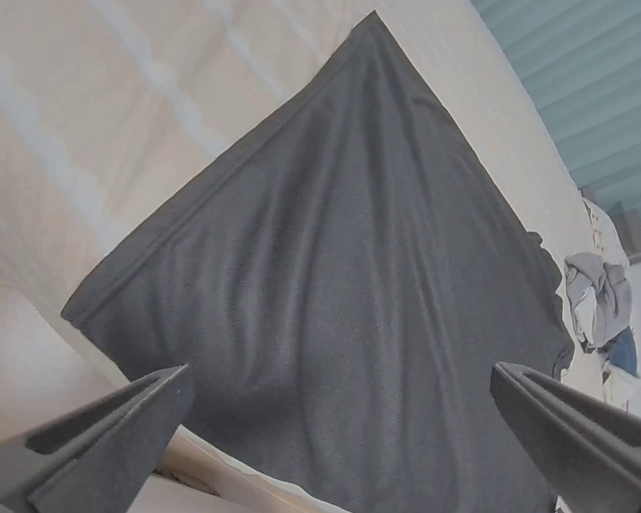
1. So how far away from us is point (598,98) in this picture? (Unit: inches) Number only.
45
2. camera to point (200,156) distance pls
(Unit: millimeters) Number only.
176
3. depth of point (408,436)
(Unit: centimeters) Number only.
23
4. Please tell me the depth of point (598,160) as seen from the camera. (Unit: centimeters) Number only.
133
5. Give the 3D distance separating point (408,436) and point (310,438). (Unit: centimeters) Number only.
9
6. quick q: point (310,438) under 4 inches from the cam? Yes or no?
No.
